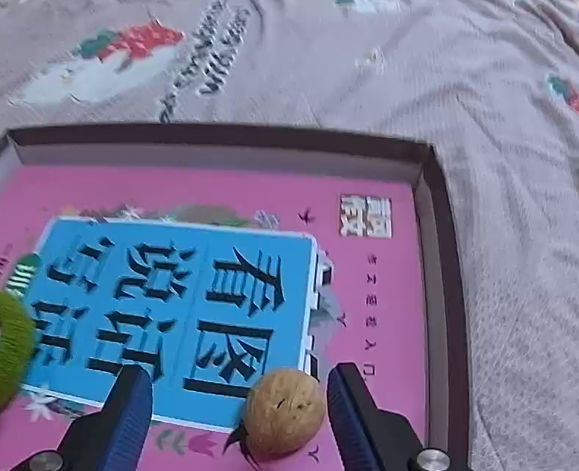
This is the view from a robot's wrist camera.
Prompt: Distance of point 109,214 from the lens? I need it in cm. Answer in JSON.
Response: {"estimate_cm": 26.3}

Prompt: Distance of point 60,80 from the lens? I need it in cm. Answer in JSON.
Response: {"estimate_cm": 37.3}

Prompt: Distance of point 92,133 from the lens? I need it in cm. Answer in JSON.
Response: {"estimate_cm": 28.4}

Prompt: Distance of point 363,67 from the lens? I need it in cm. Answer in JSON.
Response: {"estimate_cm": 37.3}

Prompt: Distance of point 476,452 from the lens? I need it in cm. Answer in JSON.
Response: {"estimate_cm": 17.2}

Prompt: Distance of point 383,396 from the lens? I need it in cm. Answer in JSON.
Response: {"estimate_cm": 19.0}

